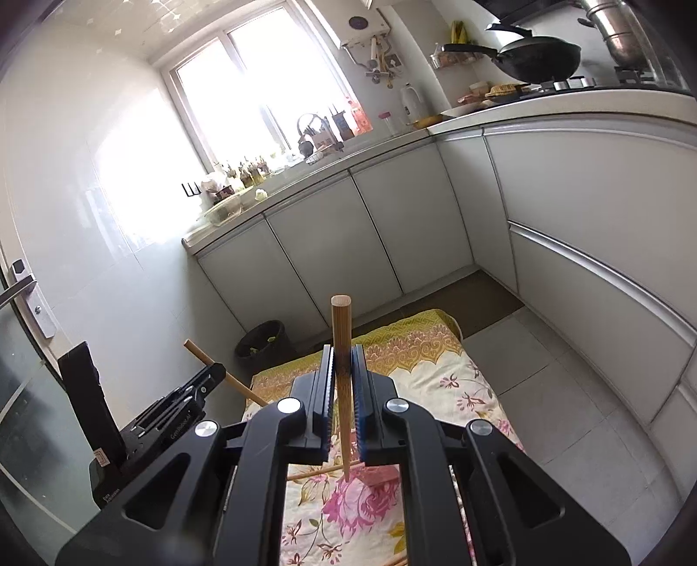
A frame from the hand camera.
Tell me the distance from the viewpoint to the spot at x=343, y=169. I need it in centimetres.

102.8

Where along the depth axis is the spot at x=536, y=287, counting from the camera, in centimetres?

73.6

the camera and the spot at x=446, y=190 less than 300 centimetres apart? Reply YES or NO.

YES.

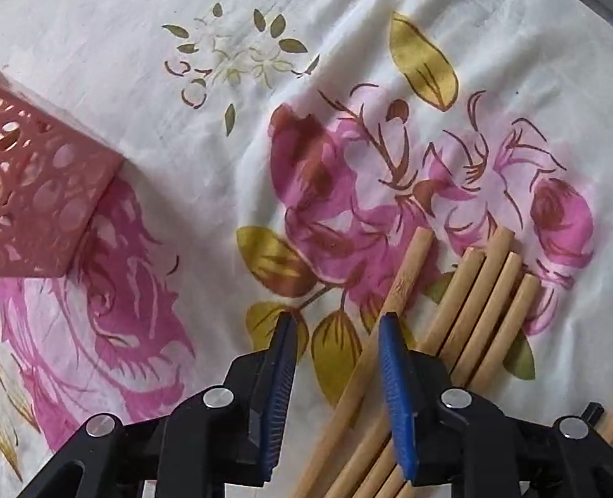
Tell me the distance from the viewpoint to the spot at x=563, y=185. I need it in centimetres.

13.7

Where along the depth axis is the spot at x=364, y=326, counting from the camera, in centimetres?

14.5

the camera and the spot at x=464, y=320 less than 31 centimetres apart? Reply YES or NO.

YES.

